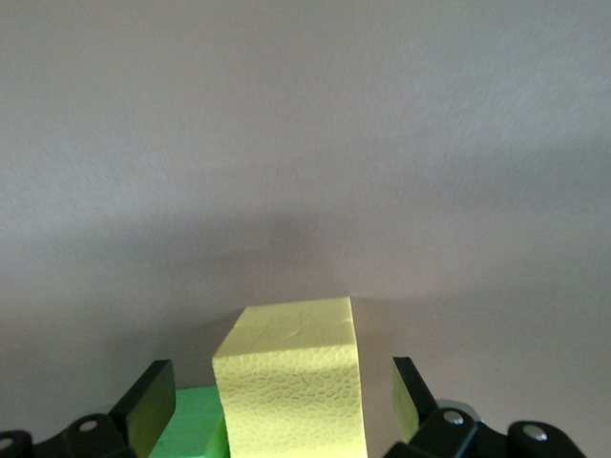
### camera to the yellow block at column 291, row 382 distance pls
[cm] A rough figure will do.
14 cm

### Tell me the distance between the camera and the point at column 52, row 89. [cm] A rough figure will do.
20 cm

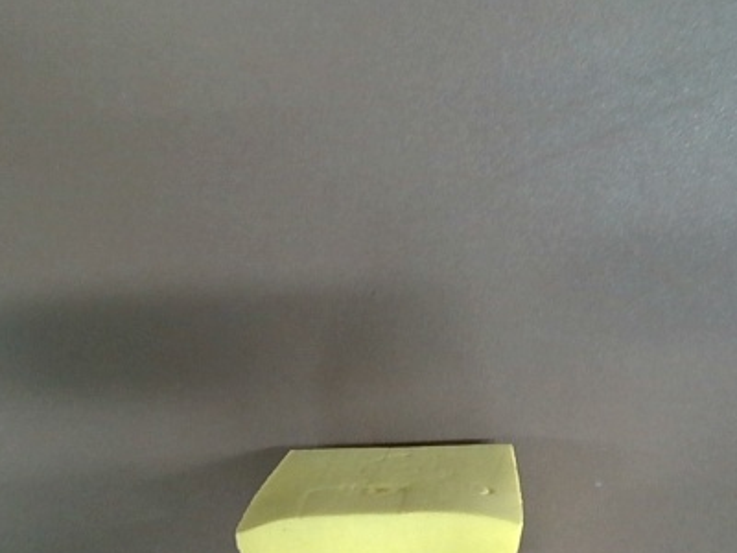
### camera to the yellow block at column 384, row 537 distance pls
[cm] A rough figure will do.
14 cm

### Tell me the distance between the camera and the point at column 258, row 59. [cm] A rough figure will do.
20 cm

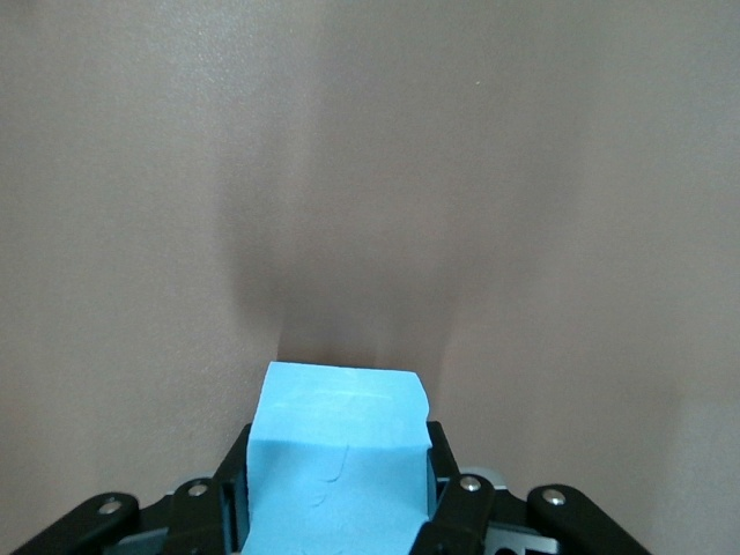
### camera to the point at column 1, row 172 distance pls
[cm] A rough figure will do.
16 cm

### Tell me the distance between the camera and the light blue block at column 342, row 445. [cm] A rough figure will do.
12 cm

